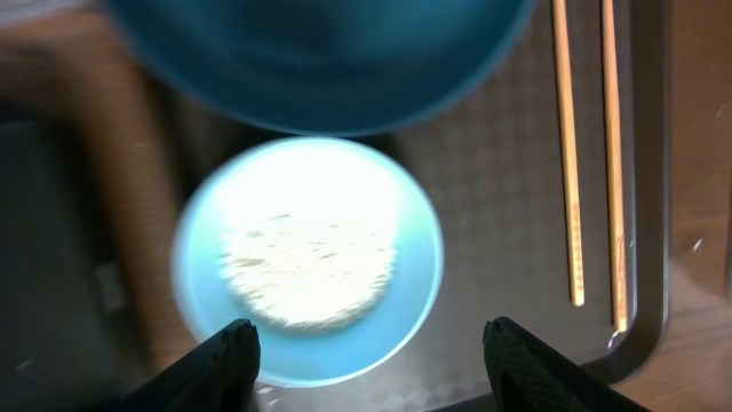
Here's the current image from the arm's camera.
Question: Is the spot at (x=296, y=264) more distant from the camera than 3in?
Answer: yes

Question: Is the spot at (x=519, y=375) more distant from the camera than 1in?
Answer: yes

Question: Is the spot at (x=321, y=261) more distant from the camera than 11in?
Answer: no

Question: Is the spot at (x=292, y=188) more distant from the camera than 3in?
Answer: yes

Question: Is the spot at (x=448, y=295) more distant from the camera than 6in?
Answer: yes

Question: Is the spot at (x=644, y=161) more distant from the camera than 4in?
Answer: yes

